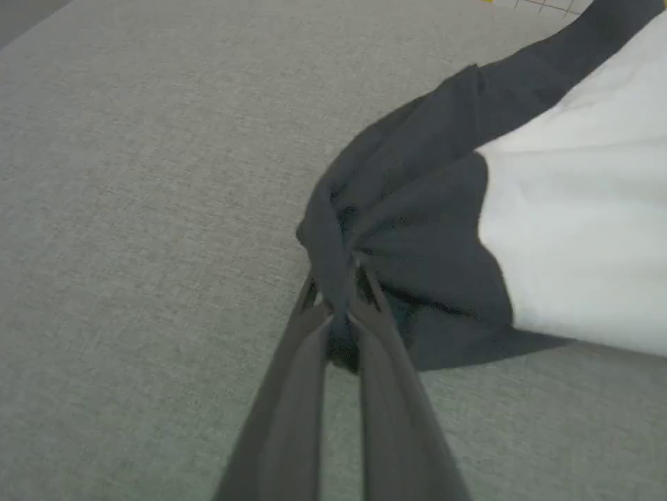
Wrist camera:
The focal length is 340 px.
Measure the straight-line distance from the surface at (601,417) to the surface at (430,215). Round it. roughly 10 cm
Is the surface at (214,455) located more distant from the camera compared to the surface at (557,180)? no
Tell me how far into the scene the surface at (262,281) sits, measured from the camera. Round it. About 16 cm.
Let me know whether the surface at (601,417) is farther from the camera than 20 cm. no
